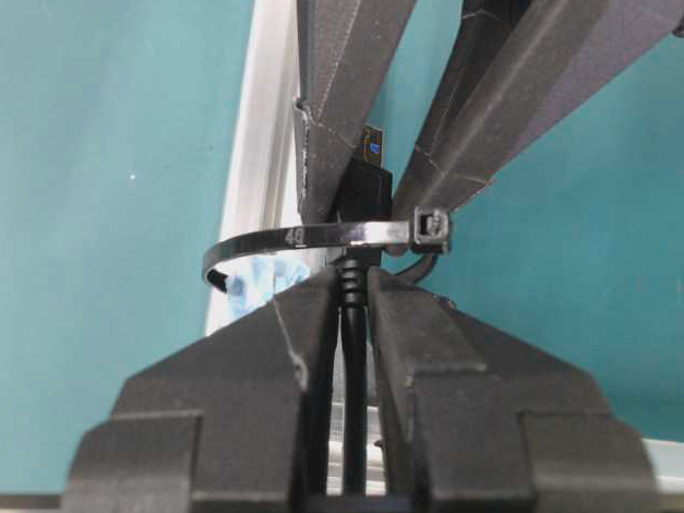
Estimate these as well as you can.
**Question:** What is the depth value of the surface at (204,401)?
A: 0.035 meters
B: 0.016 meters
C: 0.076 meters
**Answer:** C

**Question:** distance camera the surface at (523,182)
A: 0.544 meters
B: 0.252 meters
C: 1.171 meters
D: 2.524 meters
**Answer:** B

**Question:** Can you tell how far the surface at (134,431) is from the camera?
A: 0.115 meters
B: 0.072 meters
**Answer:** B

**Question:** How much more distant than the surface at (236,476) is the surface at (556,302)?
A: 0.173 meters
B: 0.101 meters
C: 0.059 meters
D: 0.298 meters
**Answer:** A

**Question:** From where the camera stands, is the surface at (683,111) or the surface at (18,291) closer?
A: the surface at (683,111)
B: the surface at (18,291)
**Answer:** B

